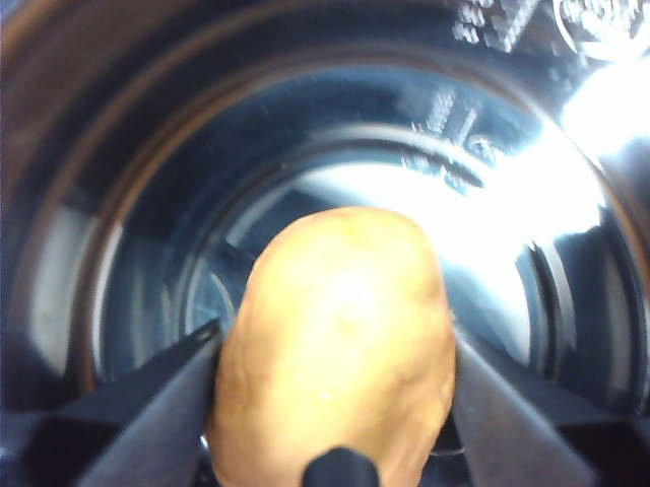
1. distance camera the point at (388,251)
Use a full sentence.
Looking through the camera, the point at (388,251) is about 10.5 cm away.
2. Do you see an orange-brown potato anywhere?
yep
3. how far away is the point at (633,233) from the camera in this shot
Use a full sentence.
In camera coordinates, the point at (633,233) has a depth of 13.7 cm.
